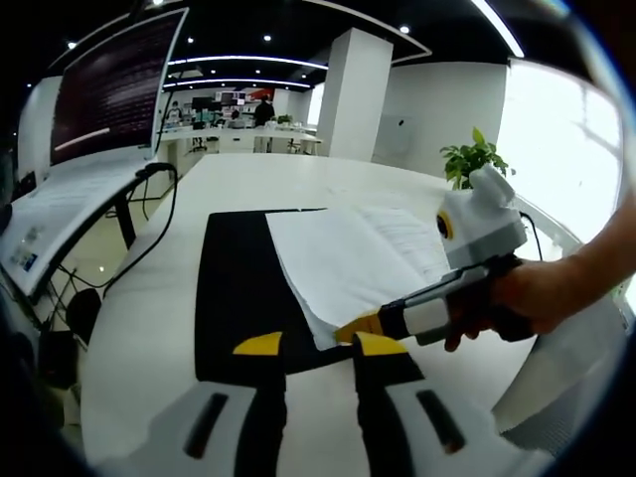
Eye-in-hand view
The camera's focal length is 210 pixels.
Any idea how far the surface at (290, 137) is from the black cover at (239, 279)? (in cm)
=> Close to 236.9 cm.
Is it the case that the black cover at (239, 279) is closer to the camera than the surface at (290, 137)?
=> yes
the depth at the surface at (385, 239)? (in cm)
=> 36.3 cm.
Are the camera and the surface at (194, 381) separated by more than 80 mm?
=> yes
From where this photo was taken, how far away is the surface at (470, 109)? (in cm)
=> The camera is 181.6 cm from the surface at (470, 109).
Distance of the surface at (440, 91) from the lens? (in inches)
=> Estimated at 85.3 in.
